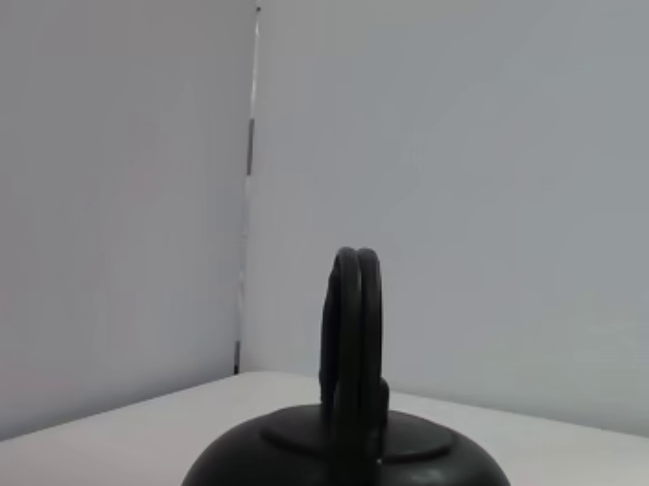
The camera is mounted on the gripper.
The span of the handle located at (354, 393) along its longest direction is 8.5 cm.
